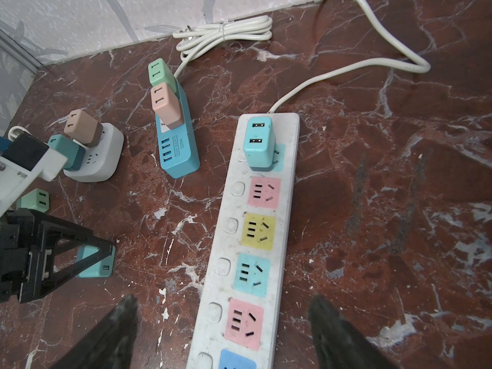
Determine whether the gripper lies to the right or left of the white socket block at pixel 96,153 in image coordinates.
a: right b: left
a: right
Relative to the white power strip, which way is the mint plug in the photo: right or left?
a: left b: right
a: left
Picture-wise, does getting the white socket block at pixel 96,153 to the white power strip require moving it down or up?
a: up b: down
b: down
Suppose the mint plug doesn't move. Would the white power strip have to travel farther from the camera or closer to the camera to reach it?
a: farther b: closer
a: farther
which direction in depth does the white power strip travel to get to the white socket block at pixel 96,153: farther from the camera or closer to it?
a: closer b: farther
b: farther
